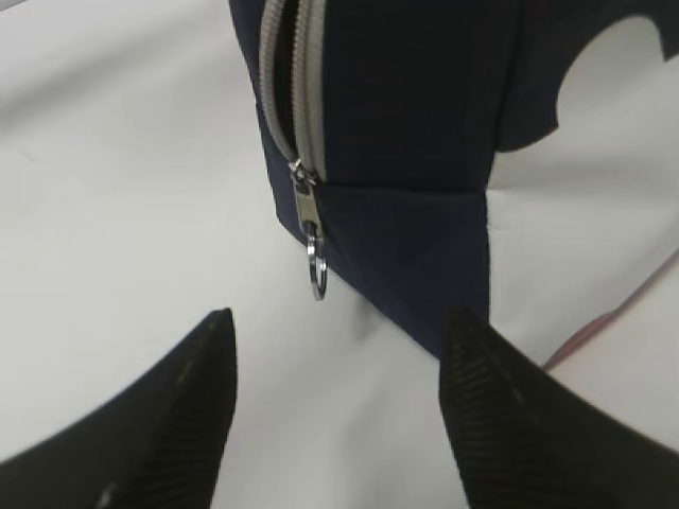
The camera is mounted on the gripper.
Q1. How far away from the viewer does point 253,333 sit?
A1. Point 253,333 appears at a camera distance of 9.6 inches.

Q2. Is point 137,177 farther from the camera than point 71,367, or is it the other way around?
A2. Of point 137,177 and point 71,367, the one with the larger depth is point 137,177.

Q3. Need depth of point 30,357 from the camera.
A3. The camera sees point 30,357 at a depth of 10.0 inches.

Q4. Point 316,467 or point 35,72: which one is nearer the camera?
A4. Between point 316,467 and point 35,72, the one that comes first in depth is point 316,467.

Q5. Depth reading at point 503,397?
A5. The z-distance from the camera to point 503,397 is 3.2 inches.

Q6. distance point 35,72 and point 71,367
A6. A string stretched from point 35,72 to point 71,367 would measure 13.9 inches.

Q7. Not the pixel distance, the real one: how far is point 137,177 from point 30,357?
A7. Between point 137,177 and point 30,357, the distance is 5.3 inches.

